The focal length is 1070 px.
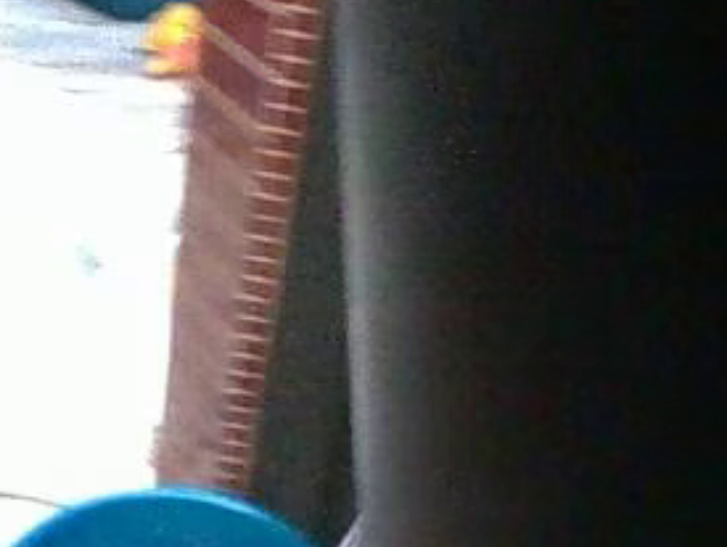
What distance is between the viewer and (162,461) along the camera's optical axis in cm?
111.6

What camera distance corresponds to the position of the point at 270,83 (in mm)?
843

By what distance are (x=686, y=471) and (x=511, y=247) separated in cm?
1.8

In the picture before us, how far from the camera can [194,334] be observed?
1018mm

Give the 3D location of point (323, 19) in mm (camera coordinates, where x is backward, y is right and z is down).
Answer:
(-800, -27, -183)

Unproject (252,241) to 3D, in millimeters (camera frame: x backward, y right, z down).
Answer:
(-892, -88, -25)

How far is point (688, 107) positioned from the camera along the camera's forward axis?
2.35 inches

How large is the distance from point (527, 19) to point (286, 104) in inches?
30.60

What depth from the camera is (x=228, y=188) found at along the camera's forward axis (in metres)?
0.923

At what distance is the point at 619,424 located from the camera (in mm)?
68

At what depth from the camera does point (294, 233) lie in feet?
2.908

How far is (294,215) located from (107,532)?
0.301 meters

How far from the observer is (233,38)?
887mm

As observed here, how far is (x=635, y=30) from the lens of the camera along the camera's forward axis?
6.0 centimetres

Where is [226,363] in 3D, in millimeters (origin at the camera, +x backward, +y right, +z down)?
(-961, -118, 80)
